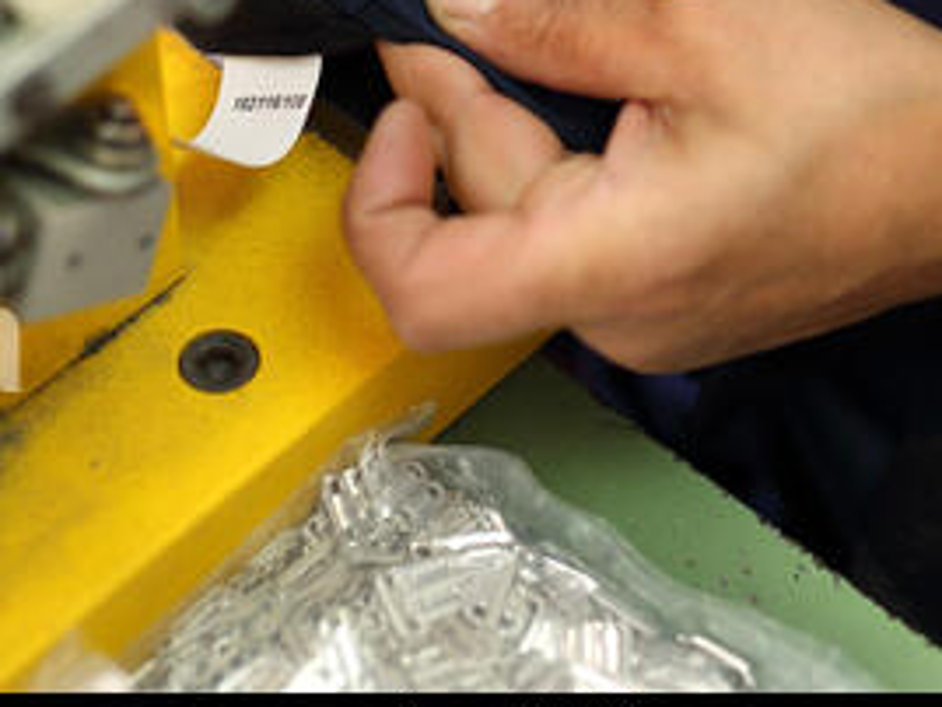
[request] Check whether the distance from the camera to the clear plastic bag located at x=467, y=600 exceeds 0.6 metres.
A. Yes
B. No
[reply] A
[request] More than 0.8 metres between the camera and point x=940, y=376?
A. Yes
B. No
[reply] A
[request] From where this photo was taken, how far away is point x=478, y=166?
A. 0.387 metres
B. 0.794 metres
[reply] B
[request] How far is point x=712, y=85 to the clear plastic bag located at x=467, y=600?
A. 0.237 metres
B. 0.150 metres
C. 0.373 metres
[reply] B
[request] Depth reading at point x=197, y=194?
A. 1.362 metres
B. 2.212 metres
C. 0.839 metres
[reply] C
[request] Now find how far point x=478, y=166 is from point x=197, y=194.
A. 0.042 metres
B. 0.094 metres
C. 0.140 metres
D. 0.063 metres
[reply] B
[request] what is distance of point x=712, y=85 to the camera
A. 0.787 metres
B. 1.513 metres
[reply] A
